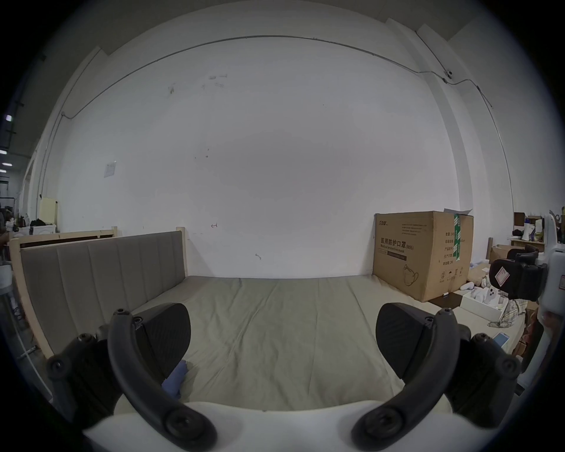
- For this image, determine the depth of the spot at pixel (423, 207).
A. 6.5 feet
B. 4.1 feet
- B. 4.1 feet
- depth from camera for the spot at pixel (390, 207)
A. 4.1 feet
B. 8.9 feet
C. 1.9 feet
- A. 4.1 feet
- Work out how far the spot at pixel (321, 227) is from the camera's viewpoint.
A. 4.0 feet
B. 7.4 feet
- A. 4.0 feet
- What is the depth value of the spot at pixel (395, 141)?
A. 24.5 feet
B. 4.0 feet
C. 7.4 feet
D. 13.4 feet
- B. 4.0 feet
